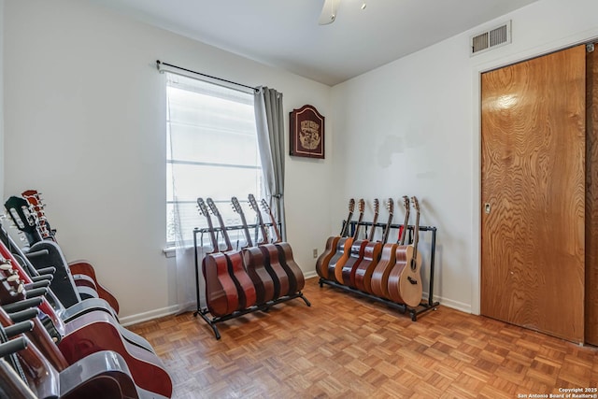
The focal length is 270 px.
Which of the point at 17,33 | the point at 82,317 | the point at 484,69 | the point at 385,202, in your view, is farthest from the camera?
the point at 385,202

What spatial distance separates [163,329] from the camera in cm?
227

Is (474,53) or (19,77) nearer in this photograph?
(19,77)

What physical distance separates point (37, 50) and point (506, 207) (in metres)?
3.86

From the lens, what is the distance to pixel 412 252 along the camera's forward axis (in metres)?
2.53

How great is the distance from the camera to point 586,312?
2006 mm

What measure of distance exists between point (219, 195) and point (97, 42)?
1.58 meters

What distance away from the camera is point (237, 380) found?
165 centimetres

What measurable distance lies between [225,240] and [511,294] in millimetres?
2537

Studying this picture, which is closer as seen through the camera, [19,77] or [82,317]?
[82,317]

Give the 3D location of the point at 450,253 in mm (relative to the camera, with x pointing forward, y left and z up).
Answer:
(2680, -1488, -531)

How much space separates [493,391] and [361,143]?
8.77ft

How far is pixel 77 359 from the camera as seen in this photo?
101 centimetres

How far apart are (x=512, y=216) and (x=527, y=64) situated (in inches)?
49.5

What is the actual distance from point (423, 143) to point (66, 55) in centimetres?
320

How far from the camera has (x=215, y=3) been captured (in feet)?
7.13

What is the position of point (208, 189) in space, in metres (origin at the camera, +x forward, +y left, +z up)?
(2.78, 0.92, 0.10)

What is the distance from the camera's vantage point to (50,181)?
2.01 meters

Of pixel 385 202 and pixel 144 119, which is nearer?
pixel 144 119

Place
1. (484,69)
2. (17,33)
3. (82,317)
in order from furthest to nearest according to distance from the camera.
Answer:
1. (484,69)
2. (17,33)
3. (82,317)

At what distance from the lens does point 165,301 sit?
2531 millimetres

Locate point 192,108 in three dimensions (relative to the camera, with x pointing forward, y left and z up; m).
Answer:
(2.67, 1.05, 0.89)

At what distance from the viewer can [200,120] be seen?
273cm
